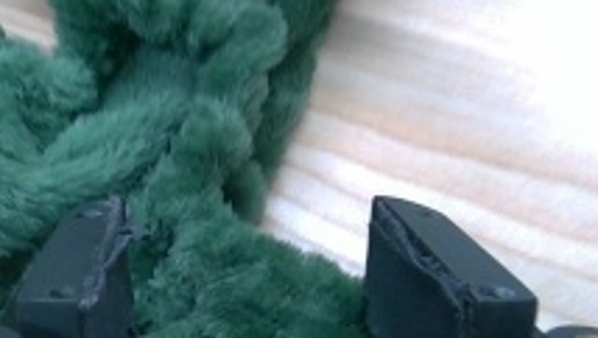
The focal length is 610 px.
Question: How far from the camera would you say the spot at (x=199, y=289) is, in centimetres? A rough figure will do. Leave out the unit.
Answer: 10

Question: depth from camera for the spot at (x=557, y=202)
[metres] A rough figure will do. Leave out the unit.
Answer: 0.15

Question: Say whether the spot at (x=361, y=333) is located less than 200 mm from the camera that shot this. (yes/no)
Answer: yes

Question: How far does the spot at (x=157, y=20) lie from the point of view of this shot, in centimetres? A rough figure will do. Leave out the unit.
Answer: 13

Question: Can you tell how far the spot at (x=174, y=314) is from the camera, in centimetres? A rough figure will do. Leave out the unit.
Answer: 10

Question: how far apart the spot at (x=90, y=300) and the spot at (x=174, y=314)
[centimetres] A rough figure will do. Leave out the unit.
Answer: 3

